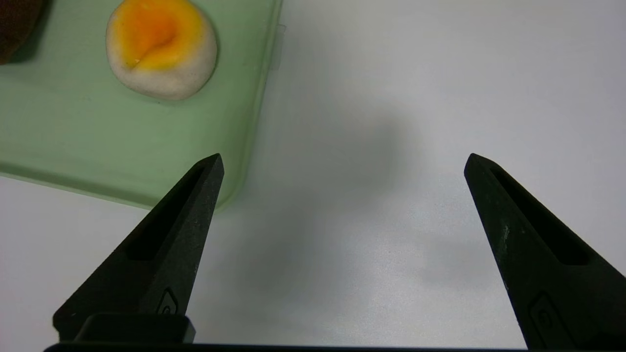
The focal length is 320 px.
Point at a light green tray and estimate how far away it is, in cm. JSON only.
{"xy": [107, 143], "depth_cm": 22.4}
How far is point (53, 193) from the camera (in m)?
0.228
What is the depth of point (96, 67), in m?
0.224
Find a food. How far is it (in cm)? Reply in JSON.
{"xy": [162, 45], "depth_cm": 18.7}
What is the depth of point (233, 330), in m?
0.217
